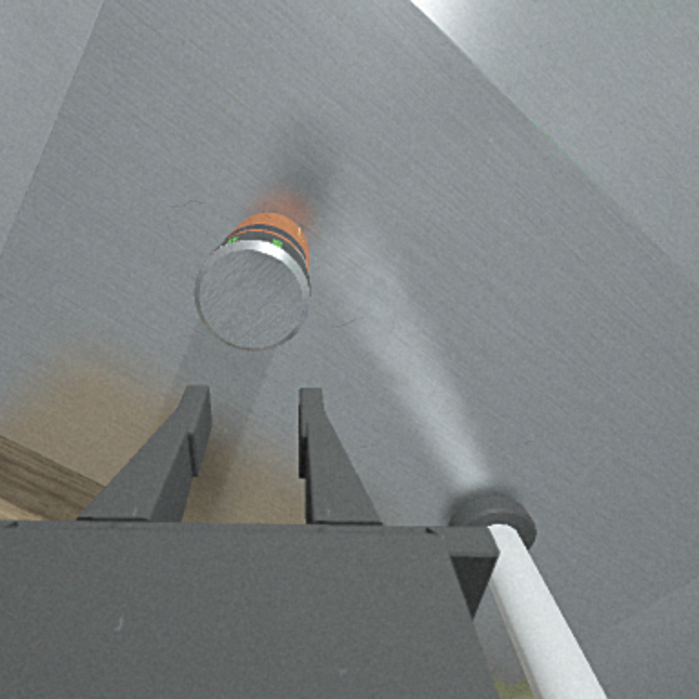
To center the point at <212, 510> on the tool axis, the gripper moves 83 millimetres to the left and 308 millimetres down.
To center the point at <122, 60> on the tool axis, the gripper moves 107 millimetres to the left and 112 millimetres up.
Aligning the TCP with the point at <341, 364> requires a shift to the right.
